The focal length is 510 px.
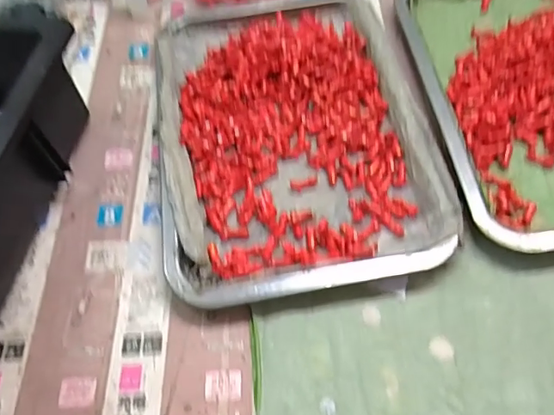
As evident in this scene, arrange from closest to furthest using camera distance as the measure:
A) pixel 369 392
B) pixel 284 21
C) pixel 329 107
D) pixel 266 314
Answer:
pixel 369 392
pixel 266 314
pixel 329 107
pixel 284 21

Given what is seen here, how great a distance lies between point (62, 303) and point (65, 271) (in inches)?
1.03

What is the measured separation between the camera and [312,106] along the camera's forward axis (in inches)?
17.37

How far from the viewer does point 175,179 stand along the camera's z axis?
39.3 centimetres

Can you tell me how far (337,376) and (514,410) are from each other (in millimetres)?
109

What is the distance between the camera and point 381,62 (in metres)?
0.445

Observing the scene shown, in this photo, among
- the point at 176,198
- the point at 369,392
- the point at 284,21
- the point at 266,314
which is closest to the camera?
the point at 369,392

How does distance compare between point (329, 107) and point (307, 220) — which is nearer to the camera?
point (307, 220)

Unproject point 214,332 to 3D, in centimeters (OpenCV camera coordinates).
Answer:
(-4.3, 8.6, 35.0)

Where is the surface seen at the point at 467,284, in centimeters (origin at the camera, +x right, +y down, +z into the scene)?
(13.3, 5.4, 35.2)

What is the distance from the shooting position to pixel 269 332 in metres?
0.344

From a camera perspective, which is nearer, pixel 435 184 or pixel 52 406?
pixel 52 406

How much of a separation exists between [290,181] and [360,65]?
0.136 m

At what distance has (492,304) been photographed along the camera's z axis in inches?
13.49

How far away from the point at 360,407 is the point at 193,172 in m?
0.216

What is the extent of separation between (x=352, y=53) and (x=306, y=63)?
45 mm

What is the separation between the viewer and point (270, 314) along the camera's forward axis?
351 millimetres

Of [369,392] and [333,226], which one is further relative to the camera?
[333,226]

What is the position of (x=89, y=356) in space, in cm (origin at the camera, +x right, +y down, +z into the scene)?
(-12.7, 10.1, 34.7)

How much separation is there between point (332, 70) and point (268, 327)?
0.236 metres

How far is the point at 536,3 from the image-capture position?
494 mm

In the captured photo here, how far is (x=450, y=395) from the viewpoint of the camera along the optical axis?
1.032 ft

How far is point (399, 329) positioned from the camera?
338 millimetres
